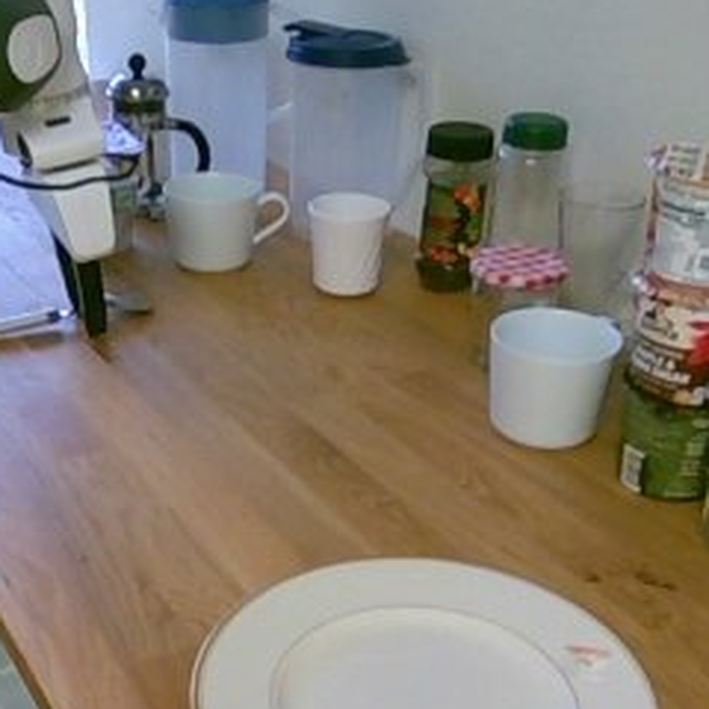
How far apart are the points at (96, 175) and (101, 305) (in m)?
0.138
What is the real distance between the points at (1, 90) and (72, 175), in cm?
10.0
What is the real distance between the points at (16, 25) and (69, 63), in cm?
10.1
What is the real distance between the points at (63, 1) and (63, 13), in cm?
0.9
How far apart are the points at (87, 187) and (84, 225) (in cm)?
3.1
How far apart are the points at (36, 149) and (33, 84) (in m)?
0.060
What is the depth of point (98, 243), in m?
0.966
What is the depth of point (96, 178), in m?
0.947
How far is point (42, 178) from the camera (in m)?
0.944
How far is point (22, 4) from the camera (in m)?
0.864
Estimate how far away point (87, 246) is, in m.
0.964
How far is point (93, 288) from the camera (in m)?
1.037
